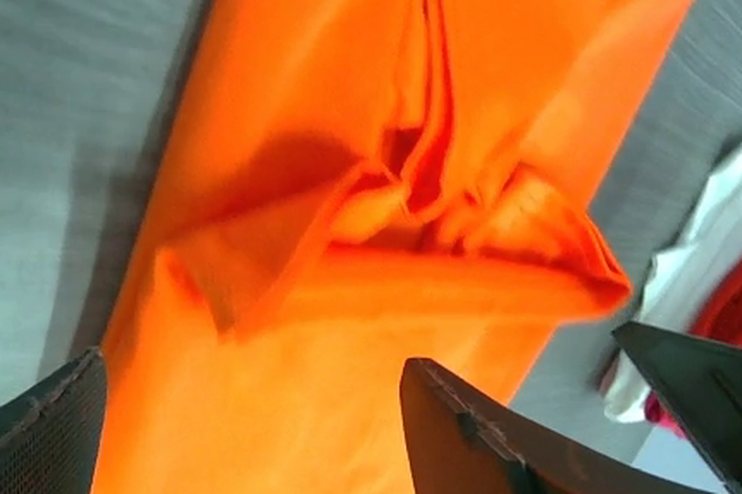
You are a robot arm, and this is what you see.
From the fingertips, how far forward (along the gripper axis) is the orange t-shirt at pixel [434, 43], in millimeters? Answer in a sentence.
The approach depth from the fingertips to the orange t-shirt at pixel [434, 43] is about 111 mm.
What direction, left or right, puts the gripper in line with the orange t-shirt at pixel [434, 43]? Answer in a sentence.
To center on the orange t-shirt at pixel [434, 43], the arm must translate right.
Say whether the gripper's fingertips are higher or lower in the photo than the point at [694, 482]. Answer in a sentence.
In the photo, the gripper's fingertips appear higher than the point at [694, 482].
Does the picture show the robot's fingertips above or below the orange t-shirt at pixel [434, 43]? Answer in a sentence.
The robot's fingertips appear below the orange t-shirt at pixel [434, 43] in the picture.
